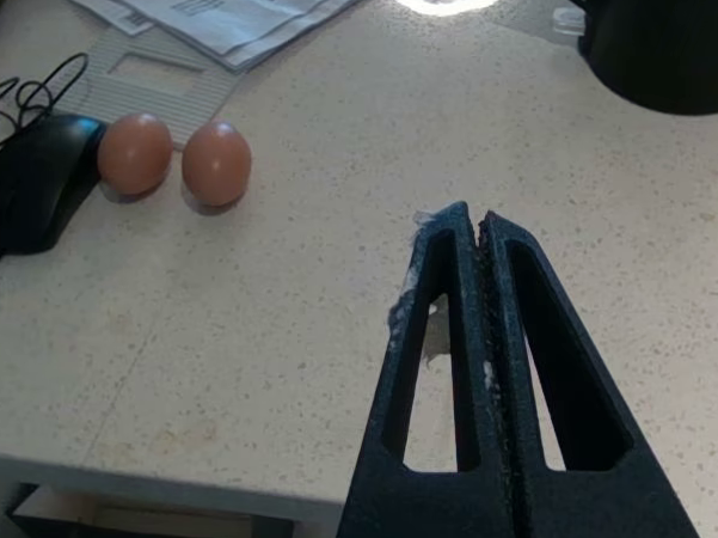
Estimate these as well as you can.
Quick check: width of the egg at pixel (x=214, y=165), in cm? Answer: The true width of the egg at pixel (x=214, y=165) is 4.2cm.
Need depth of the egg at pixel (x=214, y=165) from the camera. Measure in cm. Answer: The range from the camera to the egg at pixel (x=214, y=165) is 48.6cm.
